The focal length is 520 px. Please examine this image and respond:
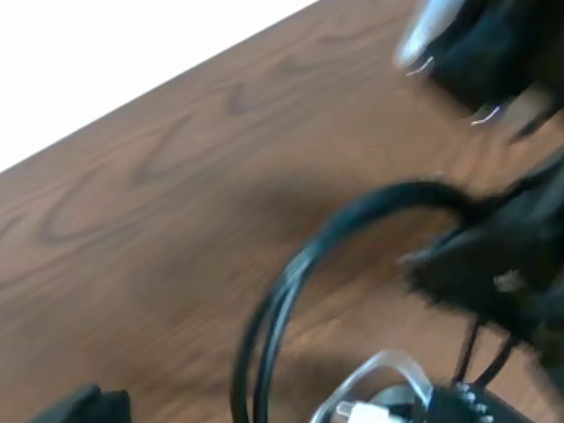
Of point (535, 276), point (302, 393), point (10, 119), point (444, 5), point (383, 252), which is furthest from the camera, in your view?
point (10, 119)

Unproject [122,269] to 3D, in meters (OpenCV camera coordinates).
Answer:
(-0.141, 0.052, 0.458)

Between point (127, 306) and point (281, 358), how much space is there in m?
0.137

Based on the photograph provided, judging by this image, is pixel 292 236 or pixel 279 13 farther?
pixel 279 13

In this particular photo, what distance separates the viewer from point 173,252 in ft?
1.542

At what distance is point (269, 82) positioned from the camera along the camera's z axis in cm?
61.4

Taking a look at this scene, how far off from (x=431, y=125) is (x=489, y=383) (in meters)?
0.286

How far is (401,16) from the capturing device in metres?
0.698

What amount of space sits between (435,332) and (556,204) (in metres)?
0.308

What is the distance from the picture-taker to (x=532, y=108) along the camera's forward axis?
0.379 ft

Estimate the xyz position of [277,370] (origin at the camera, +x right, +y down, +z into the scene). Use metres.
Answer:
(-0.003, 0.124, 0.402)

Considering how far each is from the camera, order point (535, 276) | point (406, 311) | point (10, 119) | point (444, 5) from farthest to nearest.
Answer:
1. point (10, 119)
2. point (406, 311)
3. point (535, 276)
4. point (444, 5)

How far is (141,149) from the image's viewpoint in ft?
1.797

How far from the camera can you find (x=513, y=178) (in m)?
0.522

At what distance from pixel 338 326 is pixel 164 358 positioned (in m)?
0.143

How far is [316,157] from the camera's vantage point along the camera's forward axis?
1.773ft

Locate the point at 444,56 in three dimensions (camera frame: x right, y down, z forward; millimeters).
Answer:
(37, -35, 119)

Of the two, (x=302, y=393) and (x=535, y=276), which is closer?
(x=535, y=276)

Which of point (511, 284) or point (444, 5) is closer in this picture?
point (444, 5)

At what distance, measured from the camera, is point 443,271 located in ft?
0.613

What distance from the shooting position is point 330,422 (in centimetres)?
37.7

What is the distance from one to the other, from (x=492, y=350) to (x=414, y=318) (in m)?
0.066

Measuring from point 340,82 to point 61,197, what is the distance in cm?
33.3
